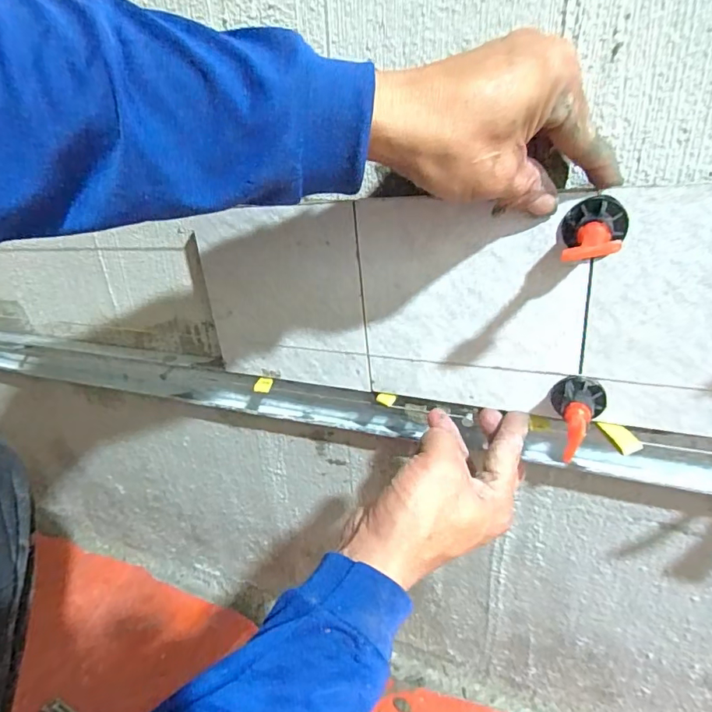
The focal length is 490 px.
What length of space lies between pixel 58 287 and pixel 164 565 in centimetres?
44.0

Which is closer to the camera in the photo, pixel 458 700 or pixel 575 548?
pixel 575 548

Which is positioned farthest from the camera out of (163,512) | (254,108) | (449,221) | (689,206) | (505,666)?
(163,512)

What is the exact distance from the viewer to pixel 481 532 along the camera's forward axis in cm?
27.1

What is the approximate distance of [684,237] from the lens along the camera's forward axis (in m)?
0.258

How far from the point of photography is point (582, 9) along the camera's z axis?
0.253 m

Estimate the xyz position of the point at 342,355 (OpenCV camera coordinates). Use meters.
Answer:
(-0.011, 0.000, 0.389)

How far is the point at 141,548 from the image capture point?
2.507 ft

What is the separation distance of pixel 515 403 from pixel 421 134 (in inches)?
7.87

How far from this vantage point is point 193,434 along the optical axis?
56.8 cm

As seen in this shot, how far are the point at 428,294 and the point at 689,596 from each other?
0.312 meters

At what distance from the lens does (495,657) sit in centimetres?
51.1

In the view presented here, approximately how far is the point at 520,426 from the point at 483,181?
167 mm

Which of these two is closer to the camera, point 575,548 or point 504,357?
point 504,357

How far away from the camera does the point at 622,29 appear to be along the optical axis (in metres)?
0.250

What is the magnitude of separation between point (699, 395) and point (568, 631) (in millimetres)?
281

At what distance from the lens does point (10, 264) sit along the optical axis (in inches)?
23.19

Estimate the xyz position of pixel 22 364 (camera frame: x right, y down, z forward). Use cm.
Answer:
(-44.7, 1.2, 65.2)

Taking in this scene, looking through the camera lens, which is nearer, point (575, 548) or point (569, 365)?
point (569, 365)

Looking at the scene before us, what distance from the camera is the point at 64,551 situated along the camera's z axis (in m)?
0.803

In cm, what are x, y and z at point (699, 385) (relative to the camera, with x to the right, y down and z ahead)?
(20.1, 1.7, 28.5)

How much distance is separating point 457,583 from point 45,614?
61.8 centimetres

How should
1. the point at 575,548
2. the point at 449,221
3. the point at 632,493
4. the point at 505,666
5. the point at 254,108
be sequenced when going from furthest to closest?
the point at 505,666
the point at 575,548
the point at 632,493
the point at 449,221
the point at 254,108
